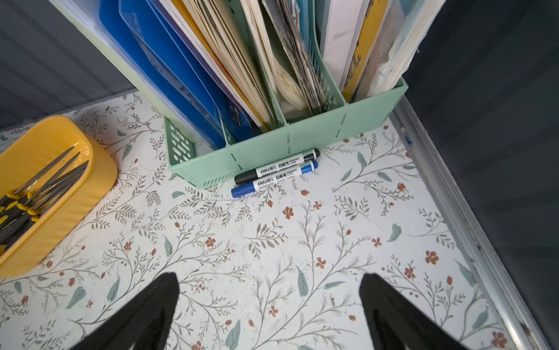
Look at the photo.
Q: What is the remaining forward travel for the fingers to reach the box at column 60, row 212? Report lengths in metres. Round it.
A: Roughly 0.18 metres.
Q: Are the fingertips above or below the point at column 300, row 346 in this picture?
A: Above.
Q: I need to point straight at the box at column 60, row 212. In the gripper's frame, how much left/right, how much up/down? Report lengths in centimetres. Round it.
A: Left by 32 centimetres / down by 10 centimetres.
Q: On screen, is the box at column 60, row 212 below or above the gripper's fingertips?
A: Above.
